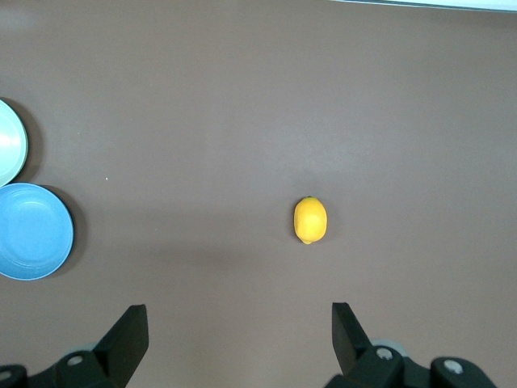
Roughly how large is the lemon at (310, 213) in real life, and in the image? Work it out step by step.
Physical span ~ 8.6 cm
Edge pixels: (310, 196), (310, 242)
Apparent span = 242 - 196 = 46 px
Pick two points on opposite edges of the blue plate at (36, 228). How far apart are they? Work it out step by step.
Physical span ~ 19.0 cm
Edge pixels: (36, 185), (36, 278)
Apparent span = 278 - 185 = 93 px
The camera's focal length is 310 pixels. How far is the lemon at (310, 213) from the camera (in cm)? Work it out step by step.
Depth = focal length * physical span / apparent span = 310 * 8.6 / 46 = 58.0 cm
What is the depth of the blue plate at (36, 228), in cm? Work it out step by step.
Depth = focal length * physical span / apparent span = 310 * 19.0 / 93 = 63.3 cm
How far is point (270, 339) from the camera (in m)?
0.653
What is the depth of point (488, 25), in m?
0.605
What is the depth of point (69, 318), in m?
0.659
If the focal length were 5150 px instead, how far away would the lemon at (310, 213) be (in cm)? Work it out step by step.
Depth = focal length * physical span / apparent span = 5150 * 8.6 / 46 = 962.8 cm
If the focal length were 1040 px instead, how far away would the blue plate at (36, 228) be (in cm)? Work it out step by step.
Depth = focal length * physical span / apparent span = 1040 * 19.0 / 93 = 212.5 cm
